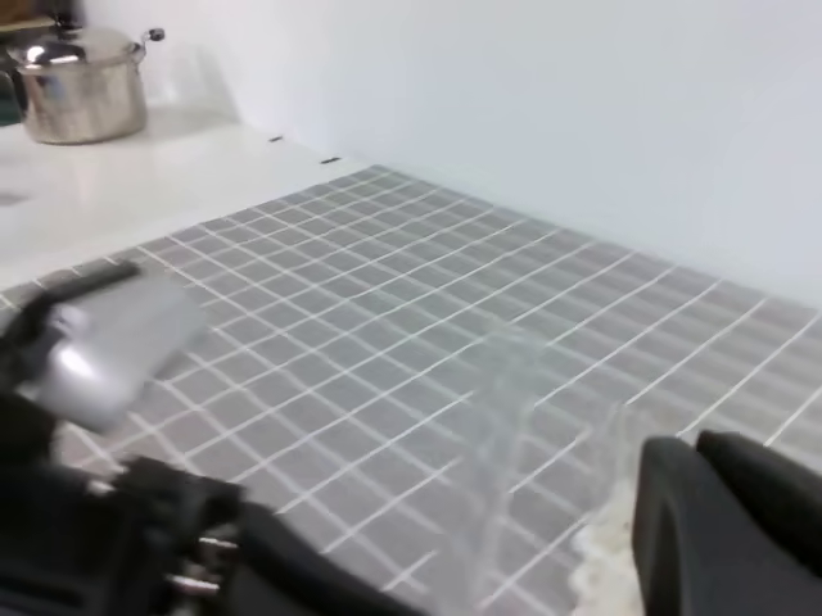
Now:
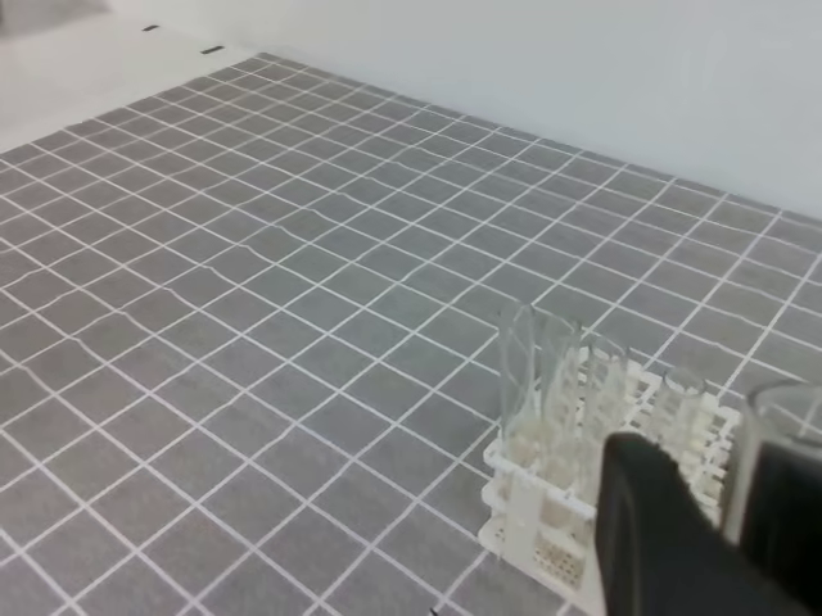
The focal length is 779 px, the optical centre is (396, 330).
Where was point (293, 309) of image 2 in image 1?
[394, 396]
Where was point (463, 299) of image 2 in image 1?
[556, 395]
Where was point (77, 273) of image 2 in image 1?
[206, 351]
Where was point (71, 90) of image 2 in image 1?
[205, 191]
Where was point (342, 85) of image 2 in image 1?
[447, 196]
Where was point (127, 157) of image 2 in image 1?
[252, 251]
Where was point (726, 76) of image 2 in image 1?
[820, 200]
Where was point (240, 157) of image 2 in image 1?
[352, 256]
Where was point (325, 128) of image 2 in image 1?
[430, 233]
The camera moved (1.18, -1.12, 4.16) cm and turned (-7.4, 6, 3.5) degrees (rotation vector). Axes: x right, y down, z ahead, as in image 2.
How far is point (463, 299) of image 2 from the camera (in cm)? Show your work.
In image 1: (556, 395)
Lens distortion: small
Without the rotation = (556, 395) rotated by (7.4, -6, -3.5) degrees = (473, 287)
Shift in y = 287 - 299 = -12 px
Pixels from centre = 287 - 330 = -43 px
Depth = (focal length · move down - pixels from centre · move ahead) / shift = (779 · (-1.12) - (-43) · 4.16) / (-12) = (-872.48 - (-178.88)) / (-12) = -693.6 / (-12) = 57.8 cm
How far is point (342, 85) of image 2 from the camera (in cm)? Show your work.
In image 1: (447, 196)
Lens distortion: small
Without the rotation = (447, 196) rotated by (7.4, -6, -3.5) degrees = (354, 89)
Shift in x = 354 - 342 = 12 px
Pixels from centre = 354 - 396 = -42 px
Depth = (focal length · move right - pixels from centre · move ahead) / shift = (779 · 1.18 - (-42) · 4.16) / 12 = (919.22 - (-174.72)) / 12 = 1093.94 / 12 = 91.2 cm
